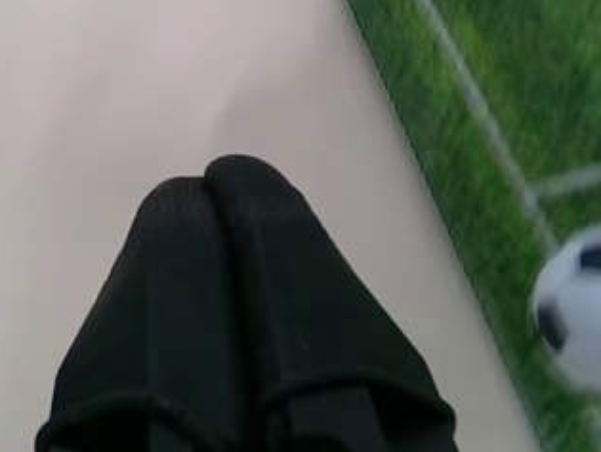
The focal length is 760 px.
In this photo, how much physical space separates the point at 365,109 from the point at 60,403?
9.1 cm

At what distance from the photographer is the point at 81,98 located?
0.14 meters

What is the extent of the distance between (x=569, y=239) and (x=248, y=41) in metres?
0.07

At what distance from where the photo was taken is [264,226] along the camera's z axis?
75 millimetres

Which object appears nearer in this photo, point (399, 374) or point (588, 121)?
point (399, 374)

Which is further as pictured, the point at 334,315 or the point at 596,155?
the point at 596,155

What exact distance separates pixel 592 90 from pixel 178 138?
73 mm

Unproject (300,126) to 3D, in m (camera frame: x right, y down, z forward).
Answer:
(0.000, -0.018, 0.139)

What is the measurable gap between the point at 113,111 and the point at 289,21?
0.04 metres

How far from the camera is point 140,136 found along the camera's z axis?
140mm

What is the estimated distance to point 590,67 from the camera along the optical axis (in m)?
0.14

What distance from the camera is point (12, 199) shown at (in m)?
0.14

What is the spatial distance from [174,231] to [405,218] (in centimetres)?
6.4

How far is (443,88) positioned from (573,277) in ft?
0.14

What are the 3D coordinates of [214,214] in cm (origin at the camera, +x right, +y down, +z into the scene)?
(-0.9, -0.1, 8.0)

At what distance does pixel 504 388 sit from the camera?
0.400ft

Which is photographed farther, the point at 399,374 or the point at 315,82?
the point at 315,82

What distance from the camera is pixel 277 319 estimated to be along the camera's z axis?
0.216 ft

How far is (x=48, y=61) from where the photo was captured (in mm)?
147

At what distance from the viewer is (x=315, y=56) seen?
14.4 cm

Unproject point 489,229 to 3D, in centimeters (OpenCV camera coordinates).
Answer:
(3.0, 0.0, 12.9)
